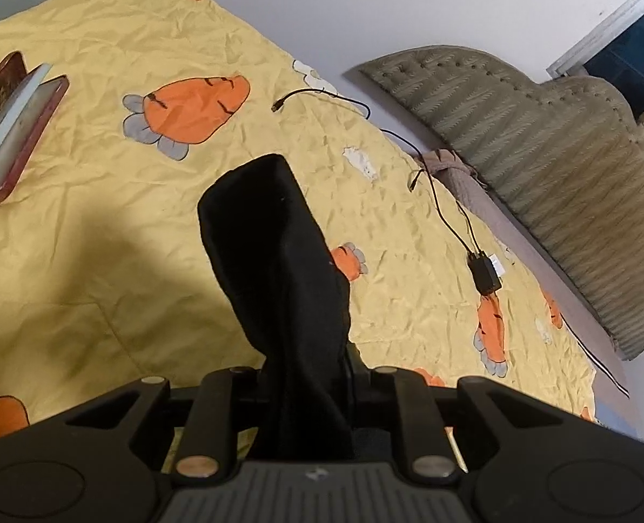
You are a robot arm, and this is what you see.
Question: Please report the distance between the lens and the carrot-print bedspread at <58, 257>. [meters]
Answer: approximately 0.254 meters

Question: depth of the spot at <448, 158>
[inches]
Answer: approximately 44.4 inches

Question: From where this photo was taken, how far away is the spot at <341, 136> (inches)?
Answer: approximately 25.4 inches

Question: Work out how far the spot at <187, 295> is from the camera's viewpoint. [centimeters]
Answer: approximately 32.4 centimeters

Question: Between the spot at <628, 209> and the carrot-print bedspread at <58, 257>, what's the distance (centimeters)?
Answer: approximately 159.0 centimeters

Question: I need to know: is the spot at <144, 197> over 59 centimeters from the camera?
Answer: no

